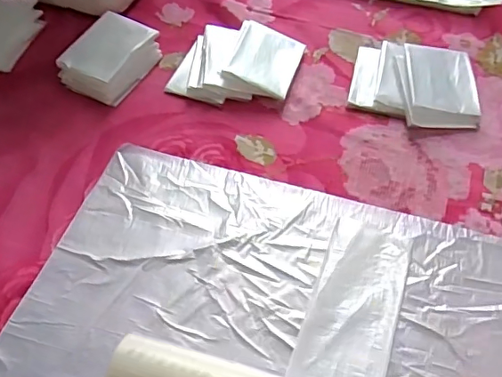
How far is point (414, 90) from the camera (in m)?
0.46
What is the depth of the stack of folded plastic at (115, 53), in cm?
50.8
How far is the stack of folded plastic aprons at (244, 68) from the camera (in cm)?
49.7
